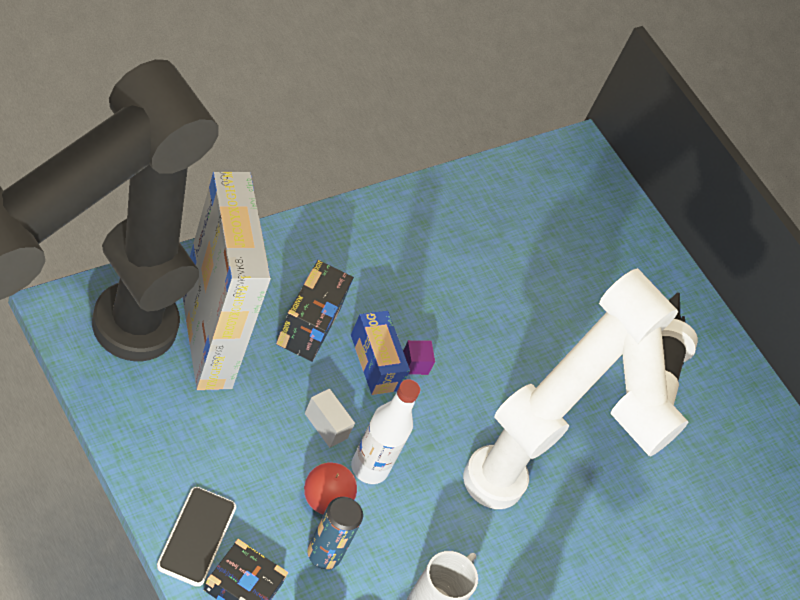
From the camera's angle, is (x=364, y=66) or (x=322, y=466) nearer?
(x=322, y=466)

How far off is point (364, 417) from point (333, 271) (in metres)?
0.235

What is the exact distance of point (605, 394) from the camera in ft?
9.027

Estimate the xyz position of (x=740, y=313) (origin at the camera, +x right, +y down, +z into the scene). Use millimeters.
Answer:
(593, 24, 2907)

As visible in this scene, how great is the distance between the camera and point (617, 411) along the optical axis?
236.4 cm

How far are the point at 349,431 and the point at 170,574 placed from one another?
363 mm

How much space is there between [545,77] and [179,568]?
2.023 m

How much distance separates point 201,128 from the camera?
2.124 metres

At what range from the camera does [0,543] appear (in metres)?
2.997

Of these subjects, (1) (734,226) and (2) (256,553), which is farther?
(1) (734,226)

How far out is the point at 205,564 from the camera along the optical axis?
7.811 feet

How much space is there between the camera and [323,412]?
253.0 centimetres

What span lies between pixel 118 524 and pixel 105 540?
0.041 m

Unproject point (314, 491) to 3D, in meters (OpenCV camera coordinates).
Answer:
(-0.125, 0.280, 2.440)

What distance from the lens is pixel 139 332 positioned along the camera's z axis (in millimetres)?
2532

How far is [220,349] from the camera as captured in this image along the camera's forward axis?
2.464 metres

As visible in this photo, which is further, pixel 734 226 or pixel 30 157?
pixel 30 157
